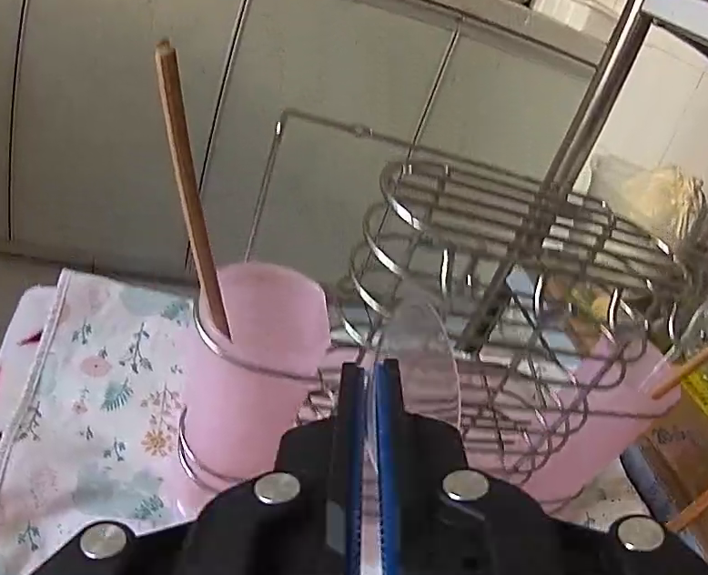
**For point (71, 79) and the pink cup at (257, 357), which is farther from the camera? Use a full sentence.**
Looking at point (71, 79) and the pink cup at (257, 357), the one further back is point (71, 79).

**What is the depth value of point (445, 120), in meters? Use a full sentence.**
Point (445, 120) sits 1.069 m from the camera.

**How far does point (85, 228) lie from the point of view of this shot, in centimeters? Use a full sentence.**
In this image, the depth of point (85, 228) is roughly 104.5 cm.

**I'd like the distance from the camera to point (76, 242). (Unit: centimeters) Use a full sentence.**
The distance between the lens and point (76, 242) is 106.1 cm.

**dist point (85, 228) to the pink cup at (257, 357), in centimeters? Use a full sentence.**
Measured in 3D, the distance from point (85, 228) to the pink cup at (257, 357) is 97.5 cm.

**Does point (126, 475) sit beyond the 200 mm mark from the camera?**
yes

